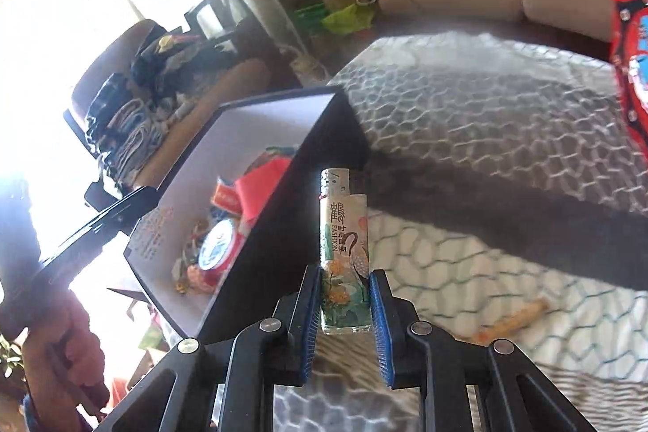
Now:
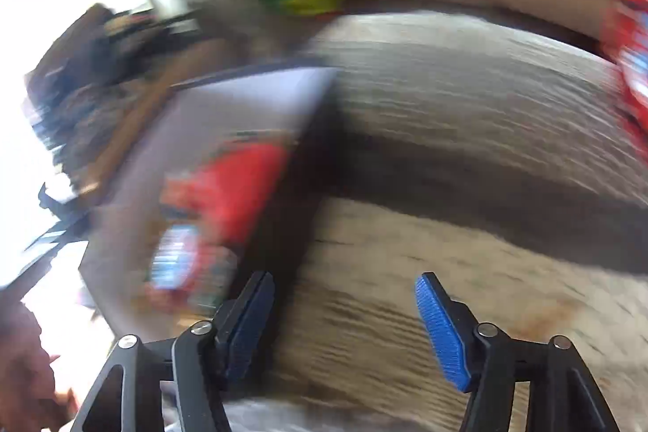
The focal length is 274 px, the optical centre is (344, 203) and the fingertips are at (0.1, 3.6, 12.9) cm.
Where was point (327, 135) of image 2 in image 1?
[340, 151]
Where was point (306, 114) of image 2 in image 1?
[320, 134]
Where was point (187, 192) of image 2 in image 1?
[227, 197]
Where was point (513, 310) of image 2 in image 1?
[490, 310]
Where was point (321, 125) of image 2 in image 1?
[333, 143]
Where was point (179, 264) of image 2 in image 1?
[219, 253]
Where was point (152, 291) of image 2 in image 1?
[195, 275]
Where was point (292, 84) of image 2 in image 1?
[309, 108]
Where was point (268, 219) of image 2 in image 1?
[278, 223]
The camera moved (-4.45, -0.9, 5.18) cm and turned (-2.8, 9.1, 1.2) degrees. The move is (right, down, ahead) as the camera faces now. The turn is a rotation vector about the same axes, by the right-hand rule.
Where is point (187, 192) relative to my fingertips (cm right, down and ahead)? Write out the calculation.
In image 1: (227, 197)
Lens distortion: too large to triangulate
Estimated depth ≈ 30.2 cm
Right of the camera ≈ -19.6 cm
Down from the camera ≈ -1.3 cm
Offset = (right, down, depth) − fingertips = (-19.6, -1.3, 30.2) − (0.1, 3.6, 12.9) = (-19.7, -4.9, 17.3) cm
Between the fingers? no
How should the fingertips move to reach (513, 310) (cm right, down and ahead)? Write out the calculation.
In image 1: (490, 310)
Lens distortion: too large to triangulate
Estimated depth ≈ 19.7 cm
Right of the camera ≈ 15.1 cm
Down from the camera ≈ 9.6 cm
Offset = (right, down, depth) − fingertips = (15.1, 9.6, 19.7) − (0.1, 3.6, 12.9) = (15.0, 6.0, 6.8) cm
Between the fingers? no
